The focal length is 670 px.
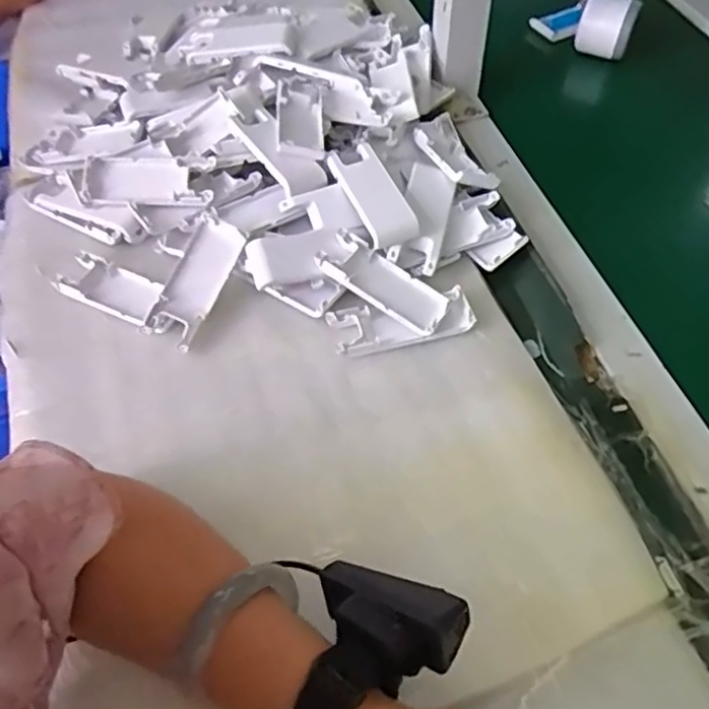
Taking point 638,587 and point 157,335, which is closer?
point 638,587

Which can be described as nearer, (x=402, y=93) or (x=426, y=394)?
(x=426, y=394)

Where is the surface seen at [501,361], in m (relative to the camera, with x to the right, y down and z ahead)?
(0.102, 0.005, 0.465)

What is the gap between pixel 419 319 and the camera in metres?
0.489

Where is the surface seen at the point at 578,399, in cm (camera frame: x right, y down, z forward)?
(15.5, 3.1, 46.2)

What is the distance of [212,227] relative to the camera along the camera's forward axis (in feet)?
1.638

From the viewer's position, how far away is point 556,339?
0.487 meters

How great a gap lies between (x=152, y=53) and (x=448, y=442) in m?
0.529

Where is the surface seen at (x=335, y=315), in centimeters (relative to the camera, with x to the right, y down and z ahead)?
(-1.4, -2.9, 49.3)

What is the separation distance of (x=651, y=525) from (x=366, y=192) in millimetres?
313

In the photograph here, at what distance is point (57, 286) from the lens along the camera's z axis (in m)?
0.513

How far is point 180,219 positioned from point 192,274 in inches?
2.55

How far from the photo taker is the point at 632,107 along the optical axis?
2.415 feet

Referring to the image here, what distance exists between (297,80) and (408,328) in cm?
26.7

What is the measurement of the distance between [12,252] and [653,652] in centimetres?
53.4

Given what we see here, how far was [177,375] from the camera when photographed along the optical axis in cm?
47.3

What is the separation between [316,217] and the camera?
1.741 ft

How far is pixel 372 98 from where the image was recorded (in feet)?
1.933

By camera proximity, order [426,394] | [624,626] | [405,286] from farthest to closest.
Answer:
[405,286] → [426,394] → [624,626]

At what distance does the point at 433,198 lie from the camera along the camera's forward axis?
20.94 inches

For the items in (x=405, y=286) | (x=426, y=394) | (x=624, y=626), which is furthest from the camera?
(x=405, y=286)

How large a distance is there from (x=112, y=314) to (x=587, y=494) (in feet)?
1.182

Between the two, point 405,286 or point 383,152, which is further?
point 383,152
